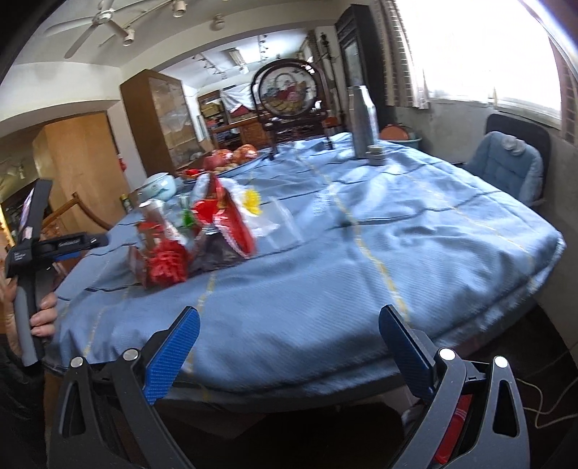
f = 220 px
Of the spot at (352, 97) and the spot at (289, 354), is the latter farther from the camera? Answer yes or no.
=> No.
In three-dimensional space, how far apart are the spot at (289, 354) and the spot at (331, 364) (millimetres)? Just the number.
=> 28
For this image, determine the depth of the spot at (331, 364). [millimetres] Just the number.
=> 126
